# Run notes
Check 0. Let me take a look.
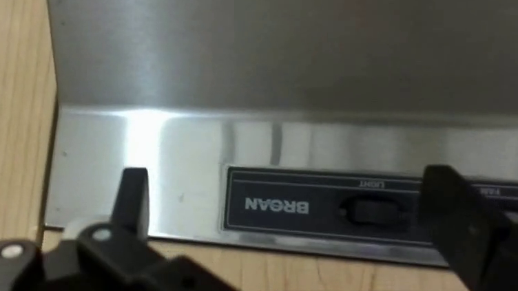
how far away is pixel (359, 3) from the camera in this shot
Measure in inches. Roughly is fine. 7
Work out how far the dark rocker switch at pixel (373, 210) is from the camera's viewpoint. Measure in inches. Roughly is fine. 9
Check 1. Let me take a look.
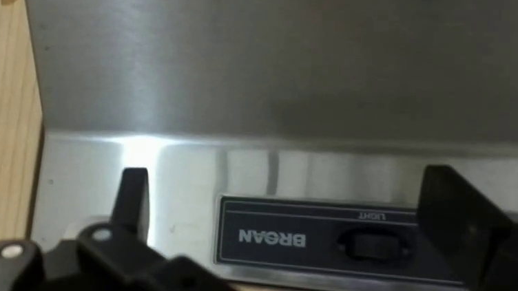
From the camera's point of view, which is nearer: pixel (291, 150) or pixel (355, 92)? pixel (355, 92)
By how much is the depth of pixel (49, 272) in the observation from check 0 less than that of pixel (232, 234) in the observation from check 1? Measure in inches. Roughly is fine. 5
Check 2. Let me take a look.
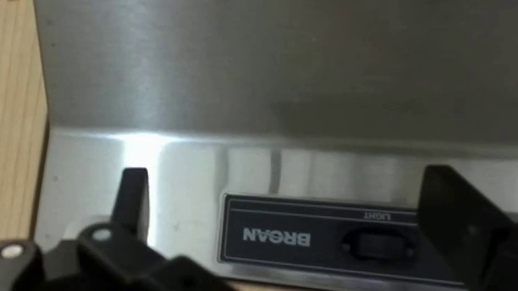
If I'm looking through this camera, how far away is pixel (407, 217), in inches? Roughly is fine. 9
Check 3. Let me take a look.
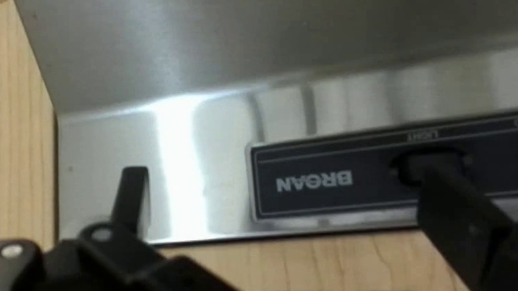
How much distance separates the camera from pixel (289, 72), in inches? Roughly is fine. 8
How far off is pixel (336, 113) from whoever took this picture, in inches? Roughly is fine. 8
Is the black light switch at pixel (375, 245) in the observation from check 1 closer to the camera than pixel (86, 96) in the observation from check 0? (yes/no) yes
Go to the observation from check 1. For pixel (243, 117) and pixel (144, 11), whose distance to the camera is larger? pixel (243, 117)
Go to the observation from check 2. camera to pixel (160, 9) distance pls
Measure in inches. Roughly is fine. 7
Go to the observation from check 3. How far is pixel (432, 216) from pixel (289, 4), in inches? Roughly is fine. 3
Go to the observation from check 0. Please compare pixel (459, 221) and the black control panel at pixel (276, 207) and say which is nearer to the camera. pixel (459, 221)
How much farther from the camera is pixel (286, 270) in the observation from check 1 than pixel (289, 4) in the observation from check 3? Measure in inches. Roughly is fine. 2
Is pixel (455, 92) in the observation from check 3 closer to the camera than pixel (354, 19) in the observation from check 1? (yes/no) no
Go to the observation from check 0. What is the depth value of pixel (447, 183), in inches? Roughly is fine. 6
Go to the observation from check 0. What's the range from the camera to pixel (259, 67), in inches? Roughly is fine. 9
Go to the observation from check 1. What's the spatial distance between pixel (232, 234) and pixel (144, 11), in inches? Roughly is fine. 4
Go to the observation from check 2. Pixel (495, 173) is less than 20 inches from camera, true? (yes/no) yes
